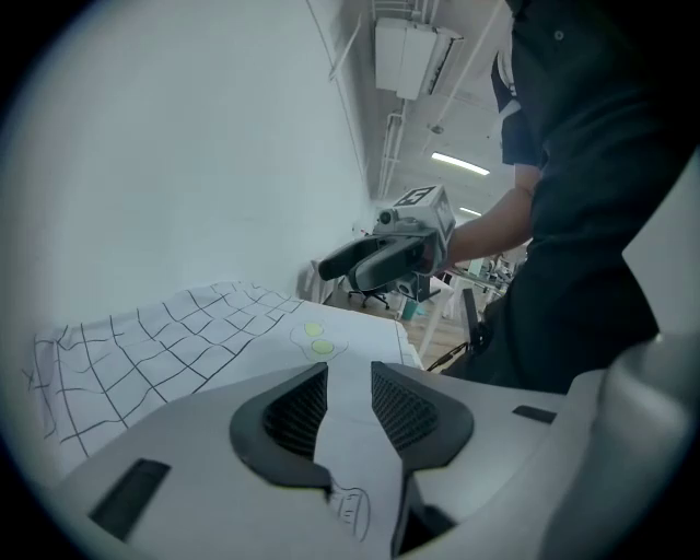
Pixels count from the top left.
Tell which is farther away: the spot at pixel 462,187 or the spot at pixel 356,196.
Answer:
spot at pixel 462,187
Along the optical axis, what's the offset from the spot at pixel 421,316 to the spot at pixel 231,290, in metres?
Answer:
-2.00
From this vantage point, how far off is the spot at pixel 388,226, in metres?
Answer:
0.23
